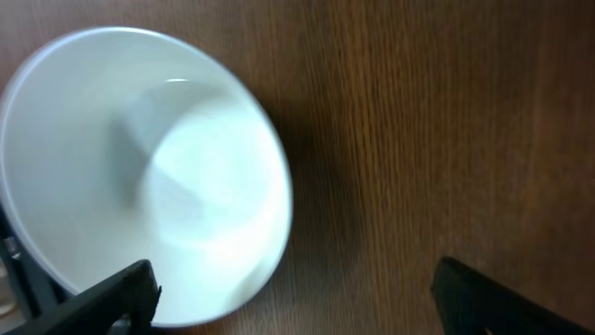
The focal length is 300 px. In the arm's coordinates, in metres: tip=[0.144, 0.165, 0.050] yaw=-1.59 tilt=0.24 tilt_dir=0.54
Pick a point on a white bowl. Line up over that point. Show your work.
White bowl: at (143, 164)
Going straight down, the gripper lands at: (312, 203)
Gap right in the image ~ -0.092 m
Gap up in the image ~ 0.017 m
Image right, in the arm's axes = (cos(yaw), sin(yaw)) = (cos(-1.59), sin(-1.59)) = (-0.019, -1.000)
Image up, in the arm's axes = (-sin(yaw), cos(yaw)) = (1.000, -0.019)
Move = gap right * image right + gap up * image up = -0.092 * (-0.019, -1.000) + 0.017 * (1.000, -0.019) = (0.019, 0.092) m
New position = tip + move = (0.144, 0.165) + (0.019, 0.092) = (0.163, 0.257) m
Length of the move = sqrt(0.019**2 + 0.092**2) = 0.094 m
Lined up before moving (within 0.02 m)? 0.094 >= 0.02, so no
